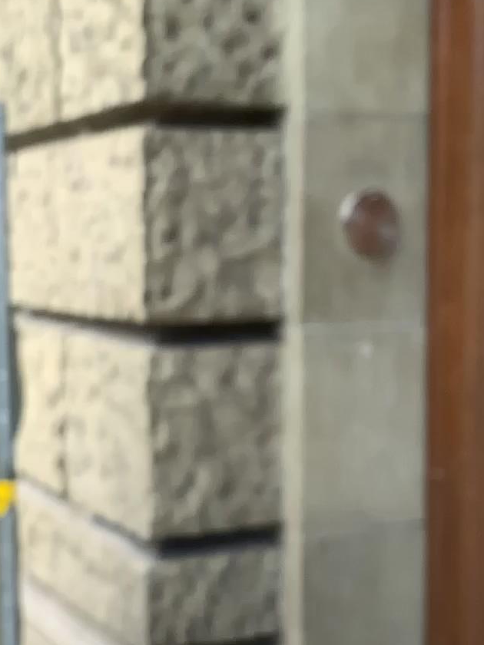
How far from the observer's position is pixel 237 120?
9.71ft

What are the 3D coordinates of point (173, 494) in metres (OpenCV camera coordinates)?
(-0.16, 0.41, 2.94)

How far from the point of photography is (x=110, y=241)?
302 centimetres

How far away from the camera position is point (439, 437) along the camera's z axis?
10.4 ft

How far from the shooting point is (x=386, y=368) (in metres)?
3.13

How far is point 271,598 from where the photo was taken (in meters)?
3.09

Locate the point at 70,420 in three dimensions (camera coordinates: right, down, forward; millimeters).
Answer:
(-438, 249, 3174)

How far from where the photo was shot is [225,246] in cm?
296

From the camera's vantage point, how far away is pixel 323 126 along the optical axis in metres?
3.04

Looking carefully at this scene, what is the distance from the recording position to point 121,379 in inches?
119

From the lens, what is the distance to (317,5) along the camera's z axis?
3.01 meters
